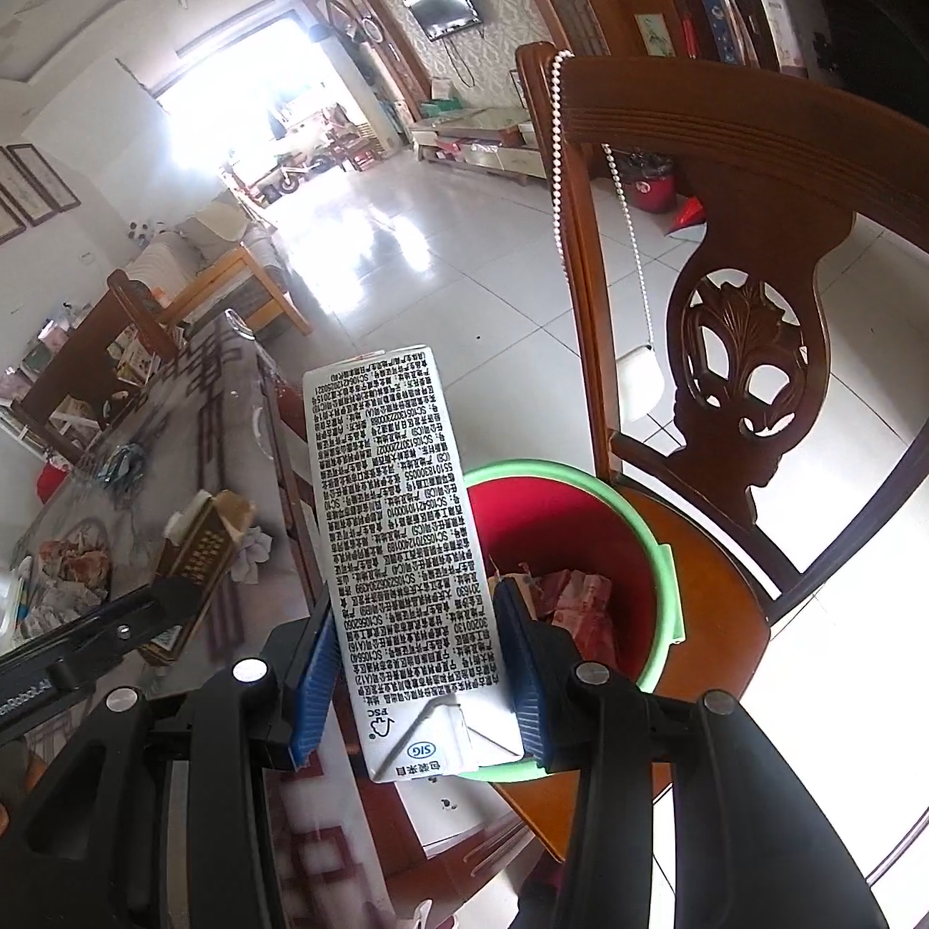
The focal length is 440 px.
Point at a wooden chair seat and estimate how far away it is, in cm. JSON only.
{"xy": [706, 572], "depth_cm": 46.4}
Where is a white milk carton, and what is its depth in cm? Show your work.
Location: (398, 558)
Edges: (328, 582), (480, 549)
Apparent size = sqrt((480 - 328)**2 + (582 - 549)**2) = 156 px
Actual size ~ 3.6 cm
Depth = focal length * actual size / apparent size = 440 * 3.6 / 156 = 10.2 cm
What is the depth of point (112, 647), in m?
0.122
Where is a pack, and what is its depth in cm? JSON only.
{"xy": [198, 551], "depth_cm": 17.4}
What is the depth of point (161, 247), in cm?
224.9
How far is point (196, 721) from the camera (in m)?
0.061
